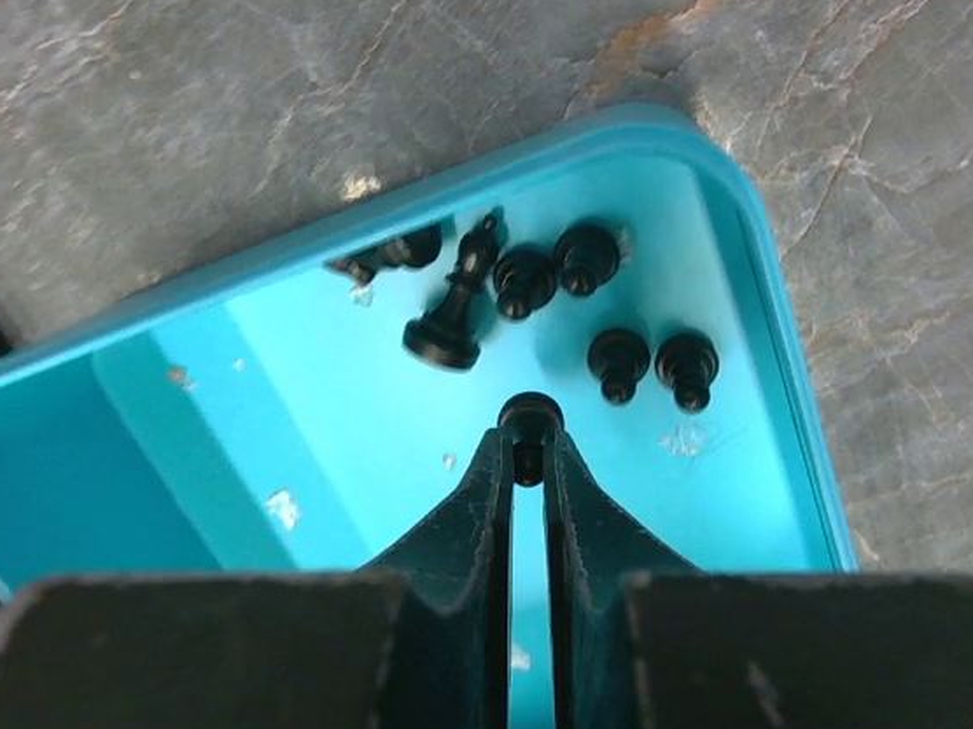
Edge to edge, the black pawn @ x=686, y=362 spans 0.015 m.
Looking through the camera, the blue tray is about 0.197 m away.
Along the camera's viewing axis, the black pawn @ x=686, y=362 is 0.165 m out.
